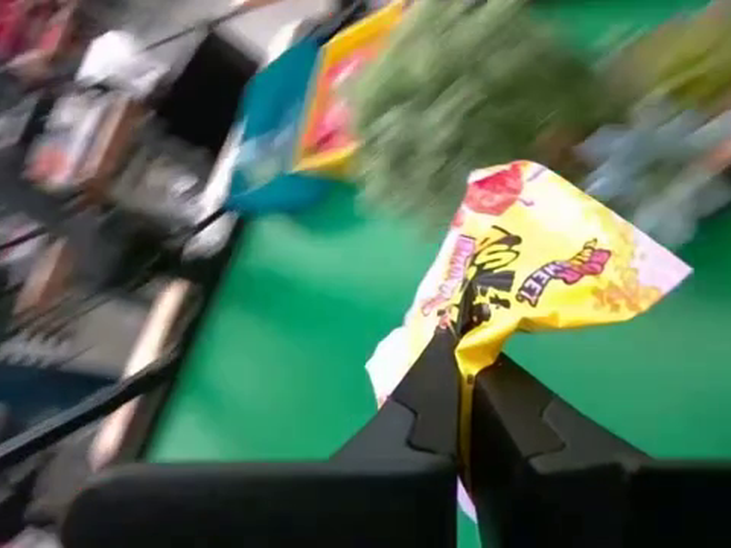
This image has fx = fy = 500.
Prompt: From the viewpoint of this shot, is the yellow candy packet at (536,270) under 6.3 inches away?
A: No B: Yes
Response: B

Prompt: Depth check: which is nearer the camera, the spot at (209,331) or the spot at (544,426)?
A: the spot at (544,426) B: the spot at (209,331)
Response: A

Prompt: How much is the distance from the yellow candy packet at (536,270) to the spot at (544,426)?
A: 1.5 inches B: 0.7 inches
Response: A

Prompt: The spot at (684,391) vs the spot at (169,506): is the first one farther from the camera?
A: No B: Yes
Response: B

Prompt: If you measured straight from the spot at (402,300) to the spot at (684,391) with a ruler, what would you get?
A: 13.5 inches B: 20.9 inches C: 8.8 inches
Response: C

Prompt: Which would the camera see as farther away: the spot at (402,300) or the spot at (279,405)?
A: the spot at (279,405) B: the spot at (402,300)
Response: A

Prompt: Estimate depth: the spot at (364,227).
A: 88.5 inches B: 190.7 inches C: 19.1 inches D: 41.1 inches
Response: C

